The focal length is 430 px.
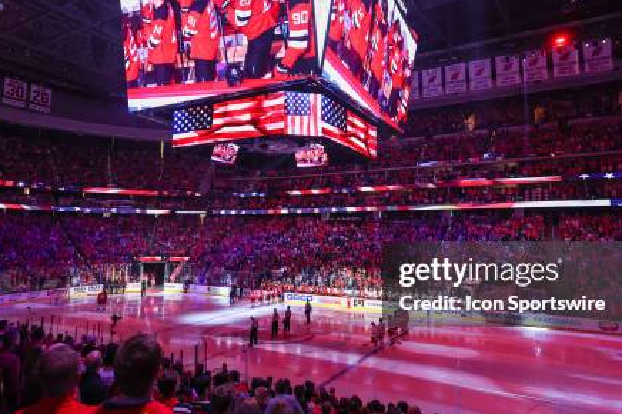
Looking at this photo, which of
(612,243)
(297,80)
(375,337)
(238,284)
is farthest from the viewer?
(238,284)

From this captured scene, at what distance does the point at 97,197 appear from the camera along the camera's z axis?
43.0 meters

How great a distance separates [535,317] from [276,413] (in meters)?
22.8

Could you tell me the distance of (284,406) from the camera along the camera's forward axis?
348 centimetres

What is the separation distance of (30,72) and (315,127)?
31.9 meters

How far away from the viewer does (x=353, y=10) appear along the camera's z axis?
1181 centimetres

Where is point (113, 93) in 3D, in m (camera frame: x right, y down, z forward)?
(-18.29, -10.52, 39.47)

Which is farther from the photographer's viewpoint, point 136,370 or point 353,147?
point 353,147

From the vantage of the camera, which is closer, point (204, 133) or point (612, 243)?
point (204, 133)

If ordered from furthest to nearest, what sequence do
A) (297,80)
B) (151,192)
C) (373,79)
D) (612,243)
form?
1. (151,192)
2. (612,243)
3. (373,79)
4. (297,80)

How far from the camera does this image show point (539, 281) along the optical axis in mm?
23910

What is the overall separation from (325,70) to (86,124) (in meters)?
36.4

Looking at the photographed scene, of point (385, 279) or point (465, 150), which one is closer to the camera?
point (385, 279)

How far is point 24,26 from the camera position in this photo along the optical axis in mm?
24676

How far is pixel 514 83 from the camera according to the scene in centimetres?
2569

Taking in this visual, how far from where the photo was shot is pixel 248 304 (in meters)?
29.2

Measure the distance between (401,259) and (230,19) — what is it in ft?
67.6

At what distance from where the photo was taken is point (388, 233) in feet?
108

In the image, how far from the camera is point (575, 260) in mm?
23459

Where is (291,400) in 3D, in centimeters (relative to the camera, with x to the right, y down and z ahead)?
(-20, 198, 457)

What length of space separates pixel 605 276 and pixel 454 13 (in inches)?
644

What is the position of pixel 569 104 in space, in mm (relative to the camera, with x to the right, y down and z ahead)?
(19106, -7565, 32099)

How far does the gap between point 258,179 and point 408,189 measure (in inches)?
617
